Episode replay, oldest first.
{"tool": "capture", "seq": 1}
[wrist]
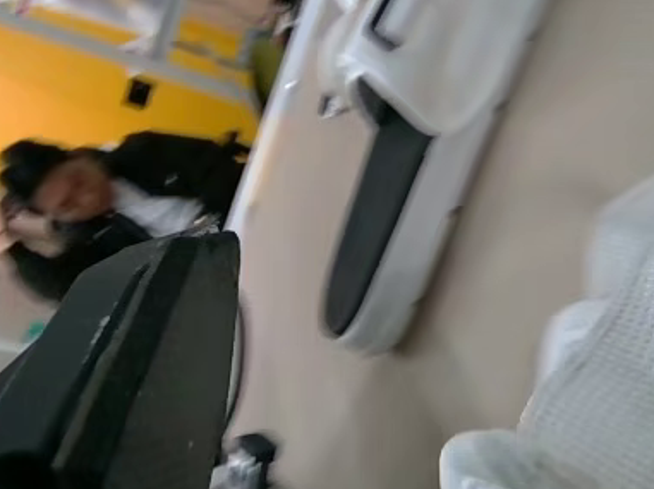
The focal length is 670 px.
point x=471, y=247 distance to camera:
11.0 inches
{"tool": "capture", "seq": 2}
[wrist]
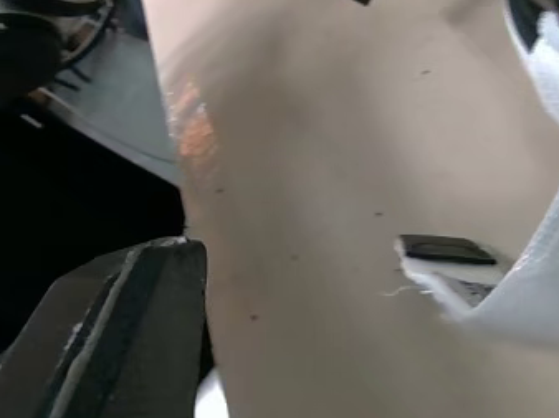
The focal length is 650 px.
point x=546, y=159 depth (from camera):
5.8 inches
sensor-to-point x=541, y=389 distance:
5.0 inches
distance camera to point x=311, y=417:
6.6 inches
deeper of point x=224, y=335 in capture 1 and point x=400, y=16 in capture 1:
point x=400, y=16 in capture 1
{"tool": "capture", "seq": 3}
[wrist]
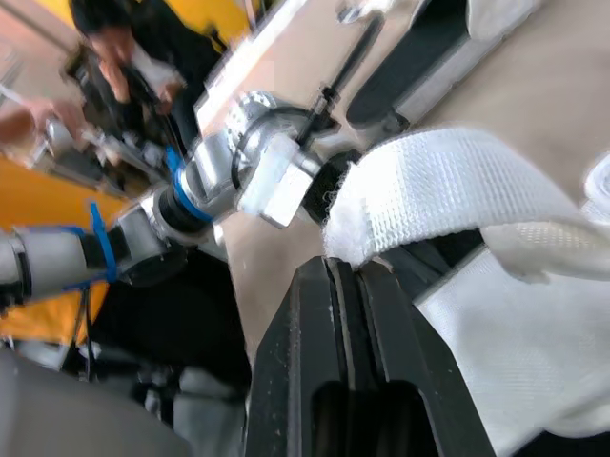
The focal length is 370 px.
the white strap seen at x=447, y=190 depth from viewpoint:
2.9 inches
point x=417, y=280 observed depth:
8.8 inches
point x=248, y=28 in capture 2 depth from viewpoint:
11.9 inches
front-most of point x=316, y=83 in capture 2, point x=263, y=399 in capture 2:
point x=263, y=399 in capture 2
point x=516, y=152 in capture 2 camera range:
6.2 inches
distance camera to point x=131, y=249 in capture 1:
3.4 inches
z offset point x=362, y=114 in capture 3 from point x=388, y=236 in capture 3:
10.0 inches
